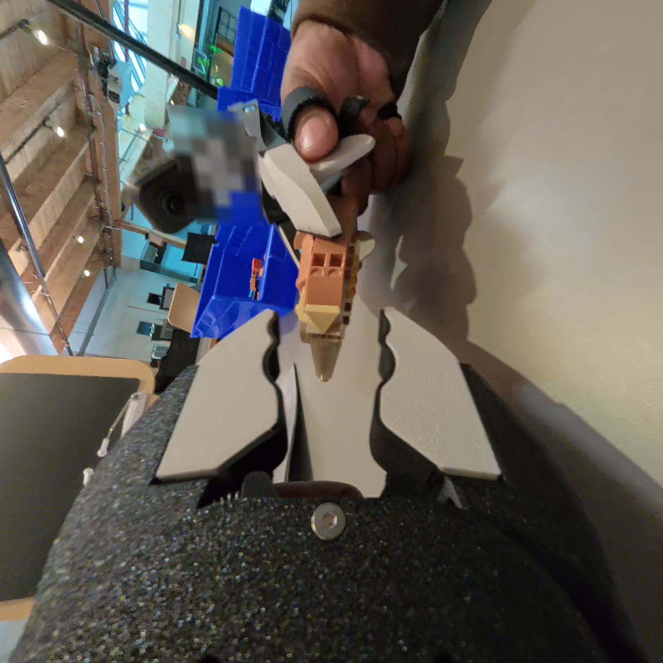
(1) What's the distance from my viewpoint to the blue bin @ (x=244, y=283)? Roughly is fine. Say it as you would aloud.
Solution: sixty-two centimetres
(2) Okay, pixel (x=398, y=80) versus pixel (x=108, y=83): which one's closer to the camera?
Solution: pixel (x=398, y=80)
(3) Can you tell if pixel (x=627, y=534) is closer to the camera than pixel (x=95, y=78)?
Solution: yes
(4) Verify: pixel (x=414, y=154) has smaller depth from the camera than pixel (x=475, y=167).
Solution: no
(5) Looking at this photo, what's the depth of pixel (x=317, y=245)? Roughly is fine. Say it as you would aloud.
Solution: thirteen centimetres
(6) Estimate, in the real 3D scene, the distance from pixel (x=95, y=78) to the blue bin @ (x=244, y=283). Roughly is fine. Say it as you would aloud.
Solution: six hundred forty-three centimetres
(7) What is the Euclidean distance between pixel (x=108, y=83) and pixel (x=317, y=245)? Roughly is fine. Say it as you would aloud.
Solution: six hundred seventy-seven centimetres
